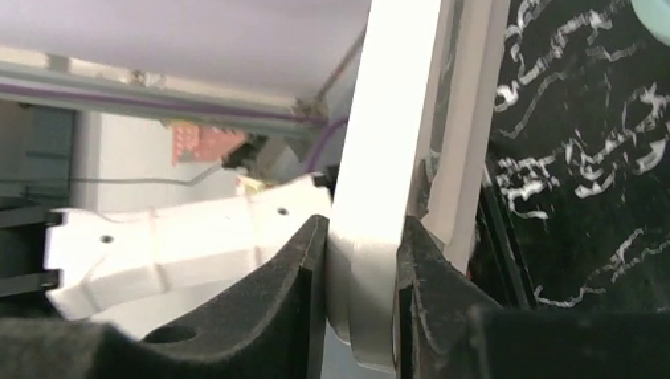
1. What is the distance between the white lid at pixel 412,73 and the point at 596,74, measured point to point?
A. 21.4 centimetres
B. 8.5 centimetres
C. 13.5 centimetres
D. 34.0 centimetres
D.
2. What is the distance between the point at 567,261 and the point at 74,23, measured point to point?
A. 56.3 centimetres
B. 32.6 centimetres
A.
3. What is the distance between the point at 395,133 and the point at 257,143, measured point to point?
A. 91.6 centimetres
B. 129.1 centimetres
A.
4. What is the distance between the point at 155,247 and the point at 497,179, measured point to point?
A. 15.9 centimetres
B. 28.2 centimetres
B.
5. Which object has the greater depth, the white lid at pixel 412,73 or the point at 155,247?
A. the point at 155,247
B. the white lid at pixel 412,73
A.
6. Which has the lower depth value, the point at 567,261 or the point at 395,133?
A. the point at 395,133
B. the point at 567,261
A.
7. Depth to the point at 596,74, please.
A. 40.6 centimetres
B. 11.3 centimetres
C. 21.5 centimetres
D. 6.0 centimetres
A.
